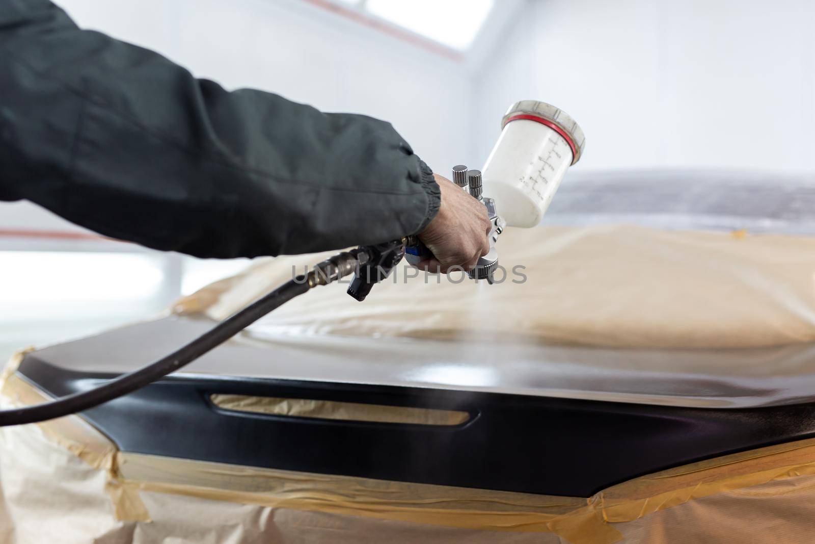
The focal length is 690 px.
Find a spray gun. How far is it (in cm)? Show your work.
Pixel: (506, 180)
Opposite edges: (358, 299), (576, 122)
Size in pixels = √((576 - 358)² + (299 - 122)²) = 281 px
Real size ≈ 29.5 cm
Depth = focal length · real size / size in pixels = 690 · 29.5 / 281 = 72.4 cm
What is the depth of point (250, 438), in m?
0.716
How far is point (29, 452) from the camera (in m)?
0.851
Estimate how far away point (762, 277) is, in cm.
97.8
